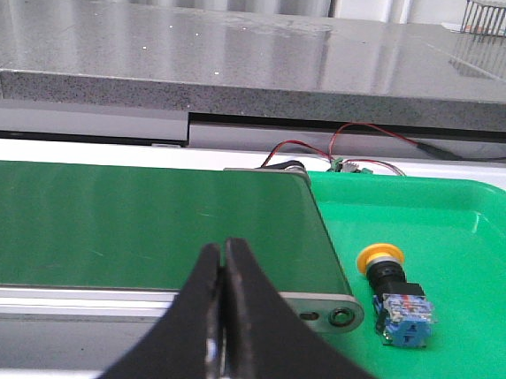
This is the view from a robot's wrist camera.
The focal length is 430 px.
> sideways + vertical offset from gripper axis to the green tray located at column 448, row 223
right 23.0 cm / down 14.9 cm
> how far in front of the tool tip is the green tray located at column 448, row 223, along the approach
29.2 cm
